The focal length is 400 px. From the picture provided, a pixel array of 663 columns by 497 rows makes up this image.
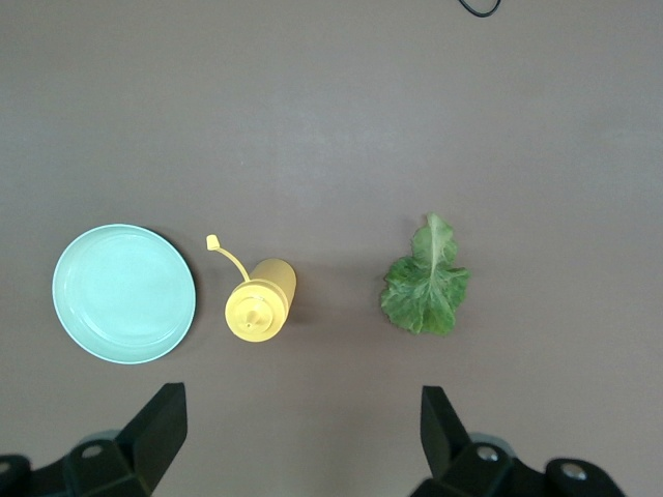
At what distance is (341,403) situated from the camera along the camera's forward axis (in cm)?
59.3

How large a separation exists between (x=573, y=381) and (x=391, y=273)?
0.32m

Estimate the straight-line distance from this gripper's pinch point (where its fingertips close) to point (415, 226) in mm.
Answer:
423

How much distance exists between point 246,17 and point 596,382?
0.71m

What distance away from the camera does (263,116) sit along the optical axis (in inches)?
21.19

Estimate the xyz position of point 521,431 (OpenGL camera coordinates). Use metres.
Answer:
(0.281, -0.272, -0.596)

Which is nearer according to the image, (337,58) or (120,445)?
(120,445)

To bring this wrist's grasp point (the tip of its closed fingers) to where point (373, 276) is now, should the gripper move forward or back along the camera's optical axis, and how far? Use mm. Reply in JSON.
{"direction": "forward", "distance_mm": 404}

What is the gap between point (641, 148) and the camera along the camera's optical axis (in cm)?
53.9

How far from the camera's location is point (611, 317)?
22.49 inches

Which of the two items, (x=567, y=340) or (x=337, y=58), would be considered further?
(x=567, y=340)

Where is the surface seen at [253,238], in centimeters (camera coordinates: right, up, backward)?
(-11.3, 1.6, -56.1)

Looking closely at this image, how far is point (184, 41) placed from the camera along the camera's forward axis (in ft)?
1.73

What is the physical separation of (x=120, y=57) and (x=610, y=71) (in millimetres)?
652

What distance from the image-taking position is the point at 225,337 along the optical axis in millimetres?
581

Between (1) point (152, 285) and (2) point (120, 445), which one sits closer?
(2) point (120, 445)

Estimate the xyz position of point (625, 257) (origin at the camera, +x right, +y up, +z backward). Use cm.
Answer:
(41.0, -1.0, -55.9)

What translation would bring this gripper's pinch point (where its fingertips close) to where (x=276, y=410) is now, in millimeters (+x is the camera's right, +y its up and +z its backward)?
(-76, -179, -432)

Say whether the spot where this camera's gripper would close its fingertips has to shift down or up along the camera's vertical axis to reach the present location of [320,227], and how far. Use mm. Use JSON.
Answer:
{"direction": "up", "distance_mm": 92}

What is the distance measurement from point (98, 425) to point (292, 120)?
0.54m

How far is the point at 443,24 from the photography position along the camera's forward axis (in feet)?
1.71

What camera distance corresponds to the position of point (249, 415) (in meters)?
0.60

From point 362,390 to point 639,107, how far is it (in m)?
0.55

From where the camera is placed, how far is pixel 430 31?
0.52 meters

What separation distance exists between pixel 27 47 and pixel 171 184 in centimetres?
25.8
